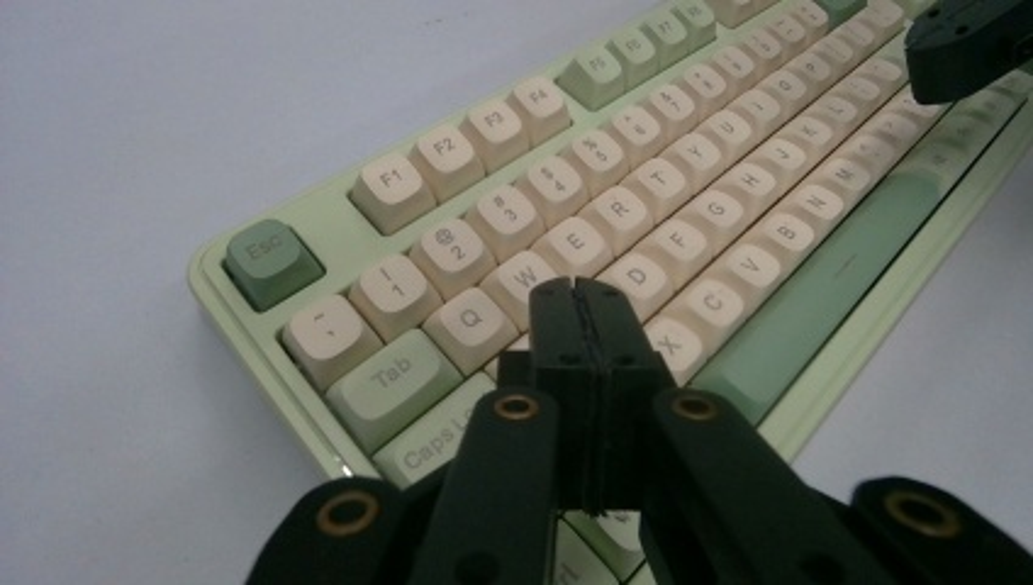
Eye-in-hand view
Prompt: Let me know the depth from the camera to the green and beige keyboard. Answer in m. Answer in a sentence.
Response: From the look of it, the green and beige keyboard is 0.166 meters from the camera.

